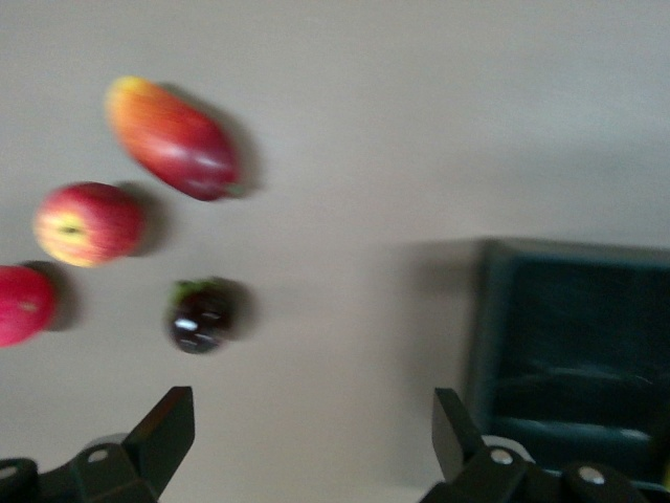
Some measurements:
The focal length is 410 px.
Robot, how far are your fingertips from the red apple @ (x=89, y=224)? Approximately 10.1 in.
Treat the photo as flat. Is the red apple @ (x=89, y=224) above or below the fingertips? Above.
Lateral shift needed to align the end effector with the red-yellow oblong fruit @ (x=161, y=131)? Left by 4.8 in.
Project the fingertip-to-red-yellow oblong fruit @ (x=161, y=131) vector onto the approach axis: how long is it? Approximately 5.8 in.
